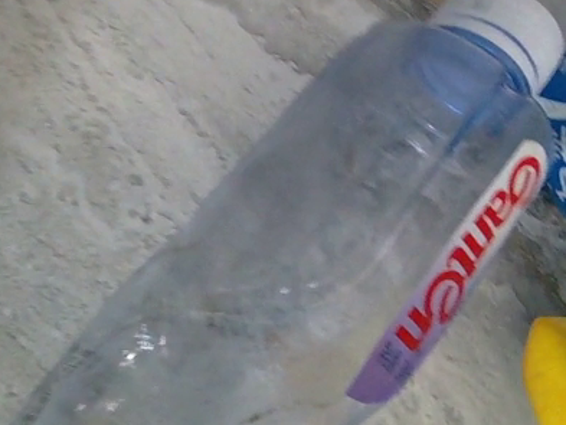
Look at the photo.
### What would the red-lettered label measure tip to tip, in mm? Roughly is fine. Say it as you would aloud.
sixty-one millimetres

